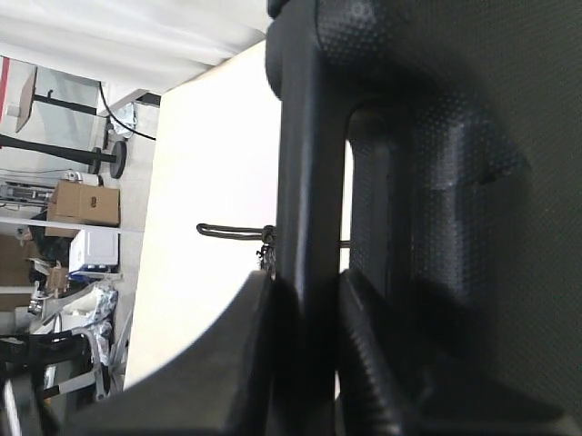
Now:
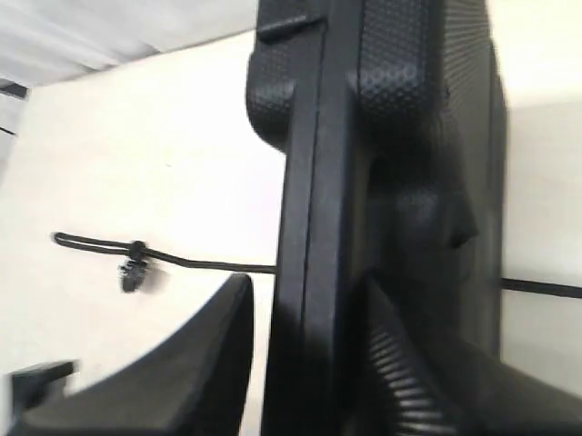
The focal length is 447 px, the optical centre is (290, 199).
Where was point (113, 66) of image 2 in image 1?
[227, 59]
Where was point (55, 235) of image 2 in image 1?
[198, 226]
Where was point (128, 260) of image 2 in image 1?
[262, 244]
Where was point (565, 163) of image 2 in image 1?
out of view
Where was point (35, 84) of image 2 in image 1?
[165, 90]
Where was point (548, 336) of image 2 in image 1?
out of view
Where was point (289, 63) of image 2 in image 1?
moved
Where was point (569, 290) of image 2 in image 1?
out of view
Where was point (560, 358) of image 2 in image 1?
out of view
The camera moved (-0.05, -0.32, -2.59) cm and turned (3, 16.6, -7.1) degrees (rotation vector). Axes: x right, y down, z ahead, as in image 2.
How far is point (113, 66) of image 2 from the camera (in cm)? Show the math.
Match in image 1: (227, 59)
Lens distortion: small
With the camera's turn undone = (227, 59) rotated by (-3, -16.6, 7.1) degrees = (106, 59)
Parallax in x = 106 - 113 = -7 px, too small to triangulate
Depth ≈ 63.1 cm
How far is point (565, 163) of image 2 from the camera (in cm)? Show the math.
Match in image 1: out of view, so can't triangulate
Depth ≈ 28.1 cm
